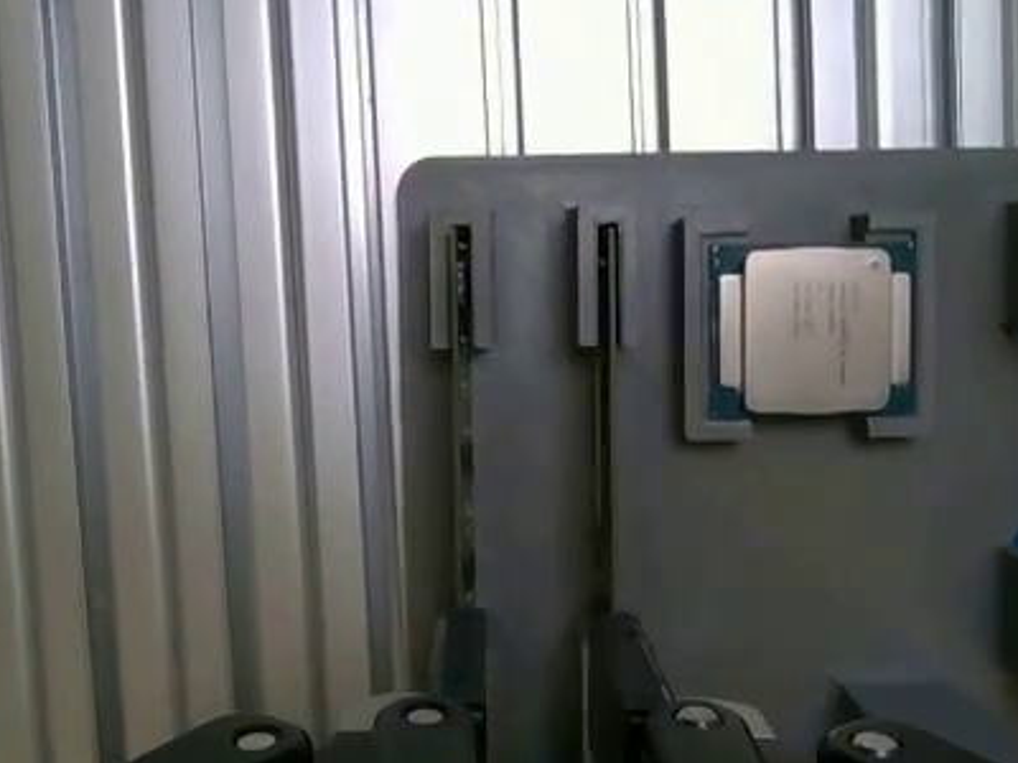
Q1. Looking at the square metal-capped processor, how wide is it, in millimetres? Format: JSON
A1. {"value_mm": 38}

